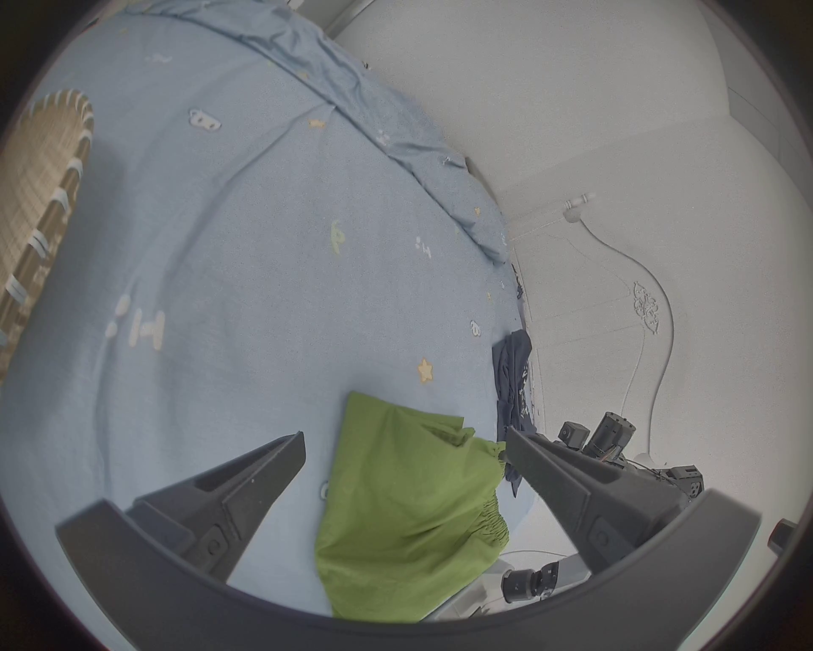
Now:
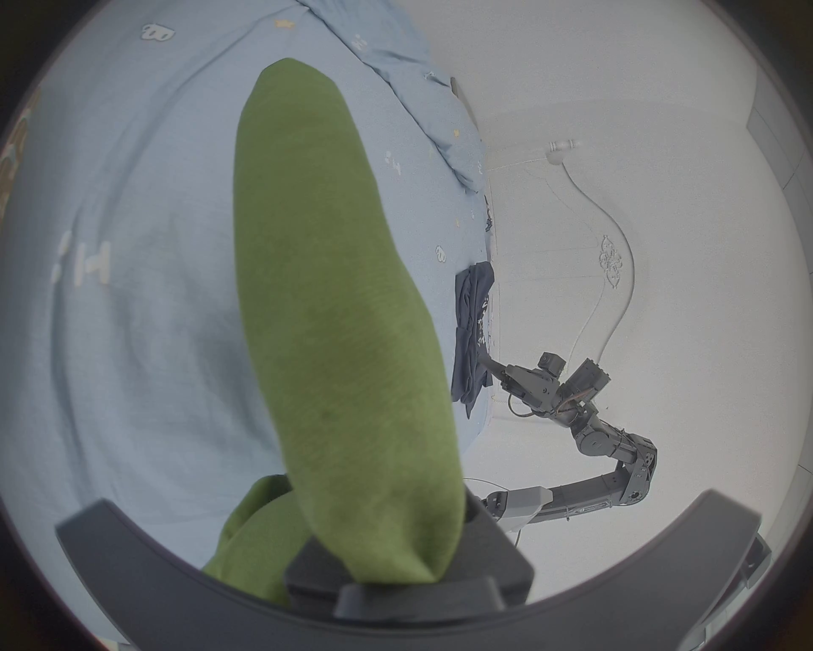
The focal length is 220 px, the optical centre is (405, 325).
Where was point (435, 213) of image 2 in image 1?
[467, 289]
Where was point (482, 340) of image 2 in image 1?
[525, 410]
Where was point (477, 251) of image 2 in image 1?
[511, 320]
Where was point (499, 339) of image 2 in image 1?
[543, 407]
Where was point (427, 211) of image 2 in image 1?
[459, 288]
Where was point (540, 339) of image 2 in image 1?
[587, 400]
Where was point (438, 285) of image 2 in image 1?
[475, 359]
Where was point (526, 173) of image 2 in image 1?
[548, 236]
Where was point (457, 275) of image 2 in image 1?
[494, 347]
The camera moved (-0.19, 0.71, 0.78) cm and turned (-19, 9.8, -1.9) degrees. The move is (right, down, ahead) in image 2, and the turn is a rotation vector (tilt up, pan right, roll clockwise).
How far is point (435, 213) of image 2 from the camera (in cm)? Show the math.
Match in image 1: (467, 289)
Lens distortion: too large to triangulate
Depth by eye ≈ 49.1 cm
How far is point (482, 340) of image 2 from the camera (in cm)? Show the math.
Match in image 1: (525, 410)
Lens distortion: too large to triangulate
Depth by eye ≈ 78.2 cm
